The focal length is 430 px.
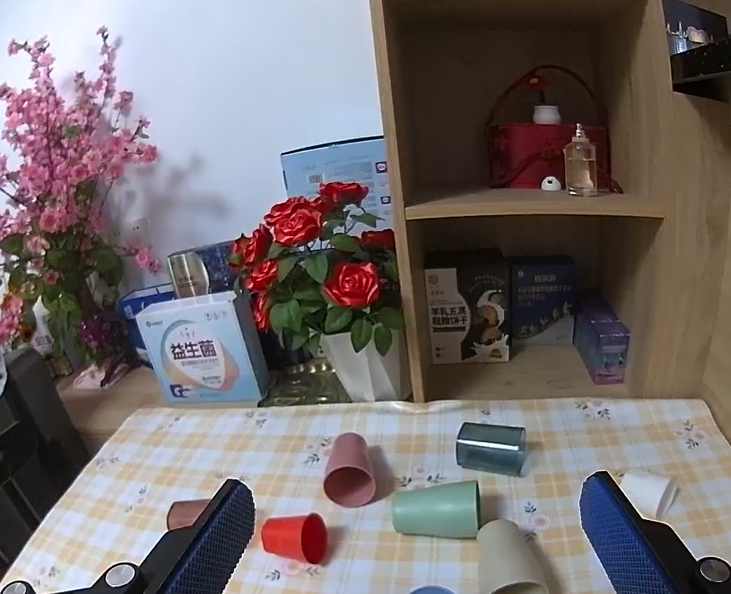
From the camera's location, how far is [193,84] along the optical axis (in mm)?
989

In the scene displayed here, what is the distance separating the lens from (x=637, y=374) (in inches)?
26.99

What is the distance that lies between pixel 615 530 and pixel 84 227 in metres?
1.326

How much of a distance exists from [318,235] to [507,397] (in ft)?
1.548

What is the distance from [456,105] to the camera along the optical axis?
878mm

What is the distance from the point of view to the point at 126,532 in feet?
1.760

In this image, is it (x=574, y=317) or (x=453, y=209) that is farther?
(x=574, y=317)

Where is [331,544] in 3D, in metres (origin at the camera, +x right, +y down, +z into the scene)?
(-0.050, 0.313, 0.488)

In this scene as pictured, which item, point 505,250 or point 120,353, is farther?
point 120,353

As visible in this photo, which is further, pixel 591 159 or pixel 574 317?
pixel 574 317

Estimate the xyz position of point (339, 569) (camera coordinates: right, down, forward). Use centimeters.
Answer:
(-3.9, 32.5, 44.7)

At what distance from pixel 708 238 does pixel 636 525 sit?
2.286 feet

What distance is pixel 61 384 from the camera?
1.225 metres

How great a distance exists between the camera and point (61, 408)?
0.896m

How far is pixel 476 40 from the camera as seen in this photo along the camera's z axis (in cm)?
81.8

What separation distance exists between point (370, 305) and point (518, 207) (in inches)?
10.58

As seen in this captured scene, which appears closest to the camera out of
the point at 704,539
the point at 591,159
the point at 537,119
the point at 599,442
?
the point at 704,539

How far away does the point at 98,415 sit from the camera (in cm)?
98.5

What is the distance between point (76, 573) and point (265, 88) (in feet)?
3.491

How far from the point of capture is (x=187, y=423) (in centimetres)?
82.2

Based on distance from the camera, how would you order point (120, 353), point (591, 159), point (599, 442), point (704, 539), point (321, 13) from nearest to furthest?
point (704, 539), point (599, 442), point (591, 159), point (321, 13), point (120, 353)

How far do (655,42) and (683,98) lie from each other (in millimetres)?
101

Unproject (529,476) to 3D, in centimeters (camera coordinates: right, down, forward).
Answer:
(23.3, 25.3, 54.6)
